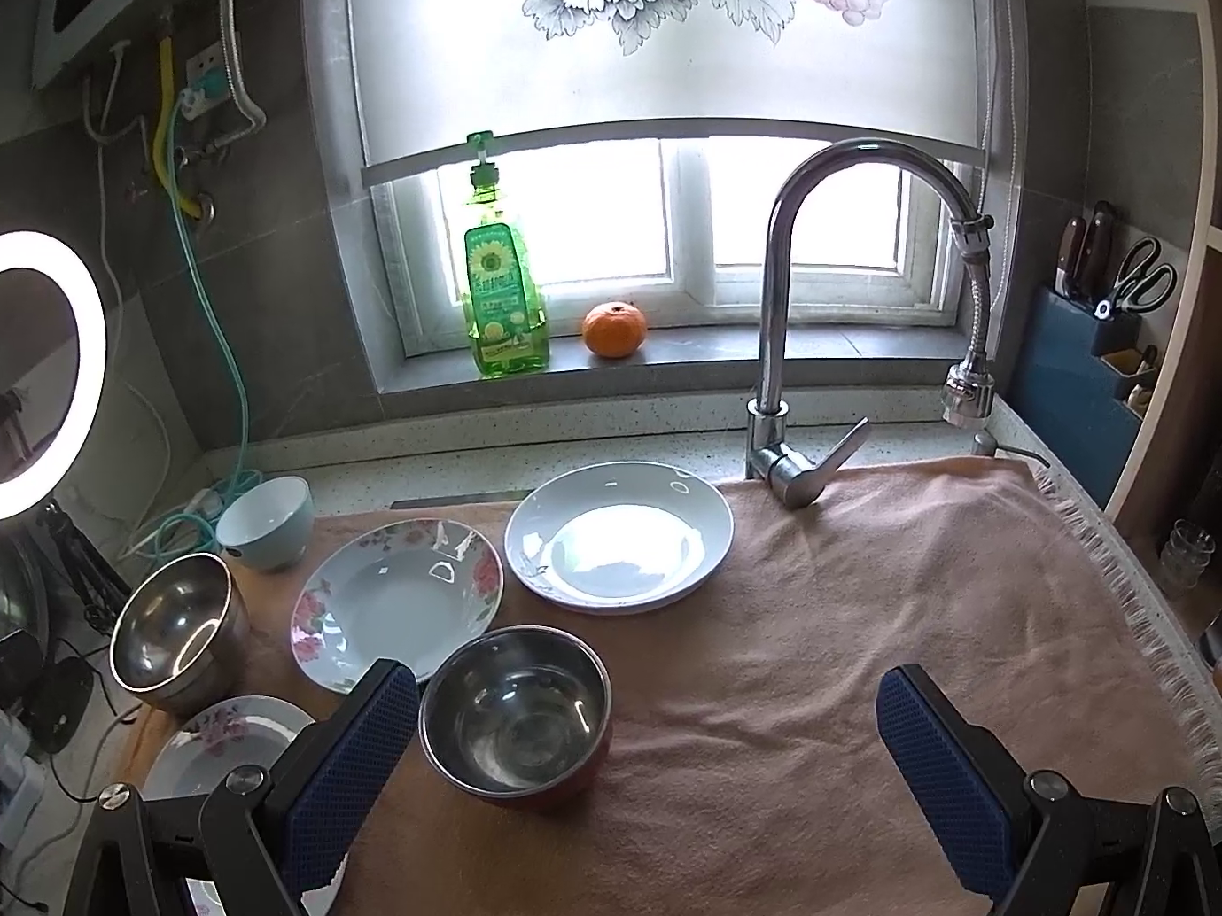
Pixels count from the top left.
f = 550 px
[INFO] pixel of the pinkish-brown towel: (820, 688)
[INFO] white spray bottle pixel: not found
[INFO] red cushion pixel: not in the image
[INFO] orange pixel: (613, 329)
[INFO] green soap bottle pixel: (501, 290)
